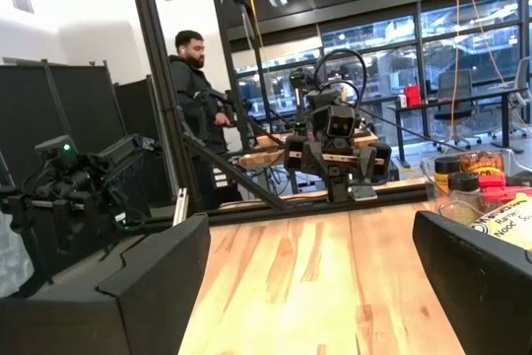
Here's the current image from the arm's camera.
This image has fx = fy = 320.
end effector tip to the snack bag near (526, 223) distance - 334 millimeters
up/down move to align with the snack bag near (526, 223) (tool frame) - 110 millimeters down
